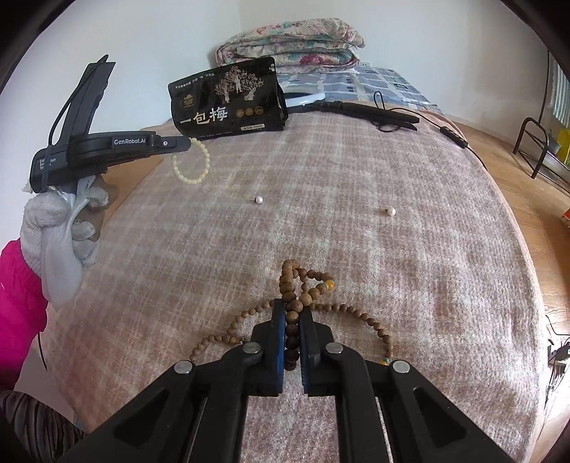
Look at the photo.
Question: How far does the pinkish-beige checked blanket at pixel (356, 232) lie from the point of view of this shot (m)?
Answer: Depth: 0.207 metres.

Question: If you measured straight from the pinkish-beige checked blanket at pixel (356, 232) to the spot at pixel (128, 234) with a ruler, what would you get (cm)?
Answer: Somewhere around 30.7 centimetres.

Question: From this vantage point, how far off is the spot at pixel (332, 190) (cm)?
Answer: Its depth is about 24.9 centimetres.

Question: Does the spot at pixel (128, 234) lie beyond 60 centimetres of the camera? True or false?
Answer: False.

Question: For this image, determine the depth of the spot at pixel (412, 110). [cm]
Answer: 40.2 centimetres, roughly.

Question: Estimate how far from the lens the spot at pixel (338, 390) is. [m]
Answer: 0.060 metres, roughly.

